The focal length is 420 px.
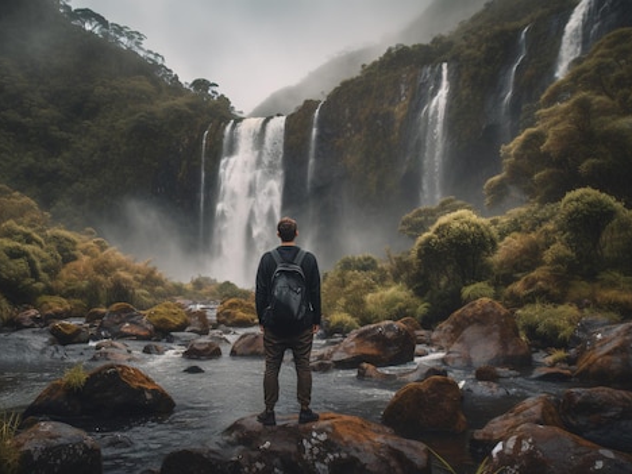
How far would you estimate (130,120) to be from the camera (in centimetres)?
6749

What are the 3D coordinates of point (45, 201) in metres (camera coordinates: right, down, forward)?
(-39.57, -5.14, 59.01)

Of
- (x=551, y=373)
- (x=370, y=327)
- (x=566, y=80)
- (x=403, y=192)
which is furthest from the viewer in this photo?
(x=403, y=192)

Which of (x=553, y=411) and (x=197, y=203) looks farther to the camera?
(x=197, y=203)

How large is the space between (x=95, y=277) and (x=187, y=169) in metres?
39.7

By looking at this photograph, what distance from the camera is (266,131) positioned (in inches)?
2171

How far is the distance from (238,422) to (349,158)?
158 ft

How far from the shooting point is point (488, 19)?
69.5 meters

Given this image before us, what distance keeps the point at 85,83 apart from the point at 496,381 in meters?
85.7

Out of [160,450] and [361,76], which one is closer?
[160,450]

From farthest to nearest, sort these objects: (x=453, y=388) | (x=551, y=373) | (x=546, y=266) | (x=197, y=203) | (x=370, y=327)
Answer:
(x=197, y=203)
(x=546, y=266)
(x=370, y=327)
(x=551, y=373)
(x=453, y=388)

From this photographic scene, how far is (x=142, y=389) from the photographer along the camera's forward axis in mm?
7224

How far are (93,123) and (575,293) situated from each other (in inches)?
2950

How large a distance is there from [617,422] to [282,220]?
4.86 meters

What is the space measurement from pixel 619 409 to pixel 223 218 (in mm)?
51252

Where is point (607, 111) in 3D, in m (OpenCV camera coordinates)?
(11.73, -5.09, 17.87)

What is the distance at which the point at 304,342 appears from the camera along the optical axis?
4.74 meters

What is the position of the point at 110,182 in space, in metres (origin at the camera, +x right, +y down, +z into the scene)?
(-32.54, -8.53, 64.43)

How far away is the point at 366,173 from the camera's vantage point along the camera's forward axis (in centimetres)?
4990

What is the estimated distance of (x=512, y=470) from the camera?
4430 millimetres

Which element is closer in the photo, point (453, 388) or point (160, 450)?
point (160, 450)

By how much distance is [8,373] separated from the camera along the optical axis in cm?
1023

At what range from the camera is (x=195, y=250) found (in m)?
60.1
